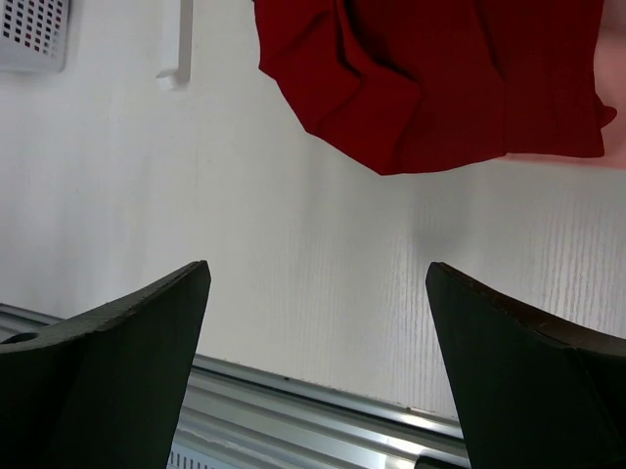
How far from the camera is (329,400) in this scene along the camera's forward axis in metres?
0.39

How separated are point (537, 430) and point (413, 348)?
0.29 metres

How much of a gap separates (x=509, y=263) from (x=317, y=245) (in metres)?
0.18

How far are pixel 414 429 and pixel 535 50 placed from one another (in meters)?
0.33

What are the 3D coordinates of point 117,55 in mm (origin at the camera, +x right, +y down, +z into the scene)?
(-278, -253, 515)

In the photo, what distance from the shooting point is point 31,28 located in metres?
0.50

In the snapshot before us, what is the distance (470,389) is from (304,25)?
1.220ft

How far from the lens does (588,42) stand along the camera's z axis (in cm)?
24.8

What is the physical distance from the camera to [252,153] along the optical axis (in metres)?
0.42

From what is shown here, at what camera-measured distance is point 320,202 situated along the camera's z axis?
0.39 m

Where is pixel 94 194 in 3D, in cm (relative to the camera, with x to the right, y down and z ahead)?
(-31.6, -6.2, 52.7)

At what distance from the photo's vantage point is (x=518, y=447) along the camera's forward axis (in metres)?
0.09

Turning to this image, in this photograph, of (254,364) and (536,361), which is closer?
(536,361)

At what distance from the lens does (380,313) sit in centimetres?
36.8

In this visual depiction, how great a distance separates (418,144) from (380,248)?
0.336ft

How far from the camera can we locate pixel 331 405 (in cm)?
38.6

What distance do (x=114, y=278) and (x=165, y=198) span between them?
140mm

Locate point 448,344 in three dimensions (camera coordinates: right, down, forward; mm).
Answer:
(44, 36, 130)

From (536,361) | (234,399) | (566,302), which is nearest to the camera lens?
(536,361)

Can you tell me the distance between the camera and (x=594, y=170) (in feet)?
0.98

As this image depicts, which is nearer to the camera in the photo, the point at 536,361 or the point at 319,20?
the point at 536,361

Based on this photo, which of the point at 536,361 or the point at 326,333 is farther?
the point at 326,333

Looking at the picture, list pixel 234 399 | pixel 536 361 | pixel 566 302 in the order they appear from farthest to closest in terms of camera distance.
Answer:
pixel 234 399
pixel 566 302
pixel 536 361
